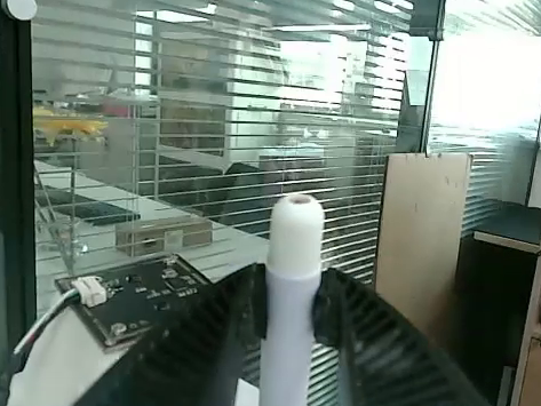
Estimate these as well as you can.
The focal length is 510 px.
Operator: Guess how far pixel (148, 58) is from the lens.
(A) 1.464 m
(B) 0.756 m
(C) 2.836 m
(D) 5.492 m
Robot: (B)
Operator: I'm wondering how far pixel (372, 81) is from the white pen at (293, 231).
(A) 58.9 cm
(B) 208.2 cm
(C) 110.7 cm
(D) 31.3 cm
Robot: (C)
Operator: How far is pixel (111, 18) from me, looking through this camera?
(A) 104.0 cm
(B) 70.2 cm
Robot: (B)
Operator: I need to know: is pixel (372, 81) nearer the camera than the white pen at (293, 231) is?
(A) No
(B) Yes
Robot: (A)
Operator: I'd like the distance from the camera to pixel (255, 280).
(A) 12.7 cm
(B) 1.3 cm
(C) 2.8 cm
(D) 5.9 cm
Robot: (A)
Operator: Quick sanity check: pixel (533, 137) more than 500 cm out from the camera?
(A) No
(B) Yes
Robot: (A)
